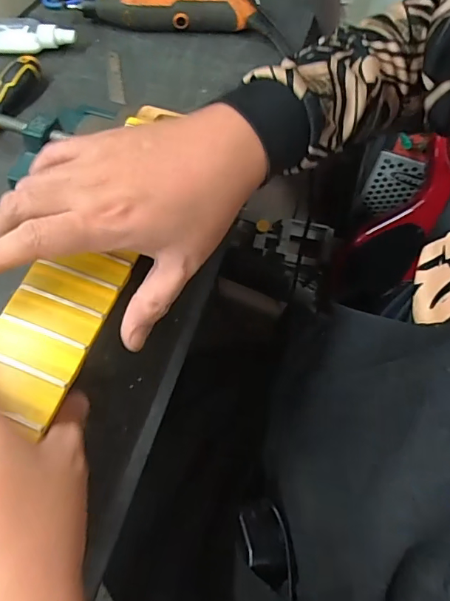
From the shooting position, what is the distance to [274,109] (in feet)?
0.927

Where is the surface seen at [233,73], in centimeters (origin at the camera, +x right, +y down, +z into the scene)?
(1.0, -27.1, 50.9)

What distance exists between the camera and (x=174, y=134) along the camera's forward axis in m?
0.274

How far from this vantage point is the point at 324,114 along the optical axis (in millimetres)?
299

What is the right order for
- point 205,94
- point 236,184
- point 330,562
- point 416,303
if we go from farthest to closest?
point 205,94, point 330,562, point 416,303, point 236,184

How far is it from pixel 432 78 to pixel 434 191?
37.2 cm

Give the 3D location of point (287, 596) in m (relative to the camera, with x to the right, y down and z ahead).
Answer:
(0.046, 0.227, 0.409)

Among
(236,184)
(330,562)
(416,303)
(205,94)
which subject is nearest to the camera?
(236,184)

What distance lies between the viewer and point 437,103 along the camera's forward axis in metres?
0.349

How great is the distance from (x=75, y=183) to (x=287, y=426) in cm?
29.3

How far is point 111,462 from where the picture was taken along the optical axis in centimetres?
31.8

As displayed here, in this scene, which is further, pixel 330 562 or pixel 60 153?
pixel 330 562

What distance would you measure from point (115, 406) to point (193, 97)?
0.351 m

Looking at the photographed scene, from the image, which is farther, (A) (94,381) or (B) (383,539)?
(A) (94,381)

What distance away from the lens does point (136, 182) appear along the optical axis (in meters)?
0.260

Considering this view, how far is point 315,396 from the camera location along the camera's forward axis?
15.71 inches

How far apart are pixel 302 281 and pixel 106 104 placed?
0.449 m

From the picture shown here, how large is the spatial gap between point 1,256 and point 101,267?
0.069 metres

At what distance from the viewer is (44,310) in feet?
0.932

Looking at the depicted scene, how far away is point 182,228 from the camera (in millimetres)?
274

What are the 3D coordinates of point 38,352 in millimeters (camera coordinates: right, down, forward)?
(-113, 31, 272)

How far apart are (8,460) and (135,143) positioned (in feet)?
0.610

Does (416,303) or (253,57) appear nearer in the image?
(416,303)
